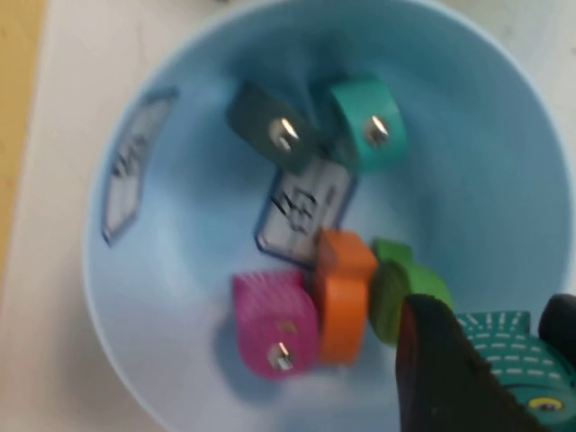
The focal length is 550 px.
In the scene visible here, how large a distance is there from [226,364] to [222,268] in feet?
0.094

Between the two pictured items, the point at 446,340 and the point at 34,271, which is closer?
the point at 446,340

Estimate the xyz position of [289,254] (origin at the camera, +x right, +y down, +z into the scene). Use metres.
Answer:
(0.000, 0.010, 0.170)

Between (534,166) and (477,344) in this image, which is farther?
(534,166)

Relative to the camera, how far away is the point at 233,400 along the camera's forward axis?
156 millimetres

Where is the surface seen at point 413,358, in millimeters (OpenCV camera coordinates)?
(19, 22, 87)

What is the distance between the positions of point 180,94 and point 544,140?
0.289ft

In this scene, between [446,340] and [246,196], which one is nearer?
[446,340]

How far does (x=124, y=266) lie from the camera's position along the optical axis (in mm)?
138

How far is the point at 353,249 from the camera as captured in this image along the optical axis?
15.7 cm

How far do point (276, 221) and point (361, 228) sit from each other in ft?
0.087

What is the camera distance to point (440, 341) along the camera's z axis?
90mm

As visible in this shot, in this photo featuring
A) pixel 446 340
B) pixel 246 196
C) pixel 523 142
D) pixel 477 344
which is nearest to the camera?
pixel 446 340

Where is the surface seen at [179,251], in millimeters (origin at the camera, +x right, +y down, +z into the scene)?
(-33, 9, 163)

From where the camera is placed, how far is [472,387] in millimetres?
75

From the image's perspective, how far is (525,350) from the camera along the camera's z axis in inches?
4.43

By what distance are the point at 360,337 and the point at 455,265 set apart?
0.125 ft

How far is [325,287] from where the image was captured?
0.511ft

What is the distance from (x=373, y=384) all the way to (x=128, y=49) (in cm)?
12.3

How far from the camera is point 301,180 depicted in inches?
6.43

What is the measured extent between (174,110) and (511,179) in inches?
3.53

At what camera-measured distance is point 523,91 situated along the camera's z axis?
0.412ft

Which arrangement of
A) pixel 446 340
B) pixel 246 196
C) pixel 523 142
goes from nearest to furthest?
pixel 446 340
pixel 523 142
pixel 246 196
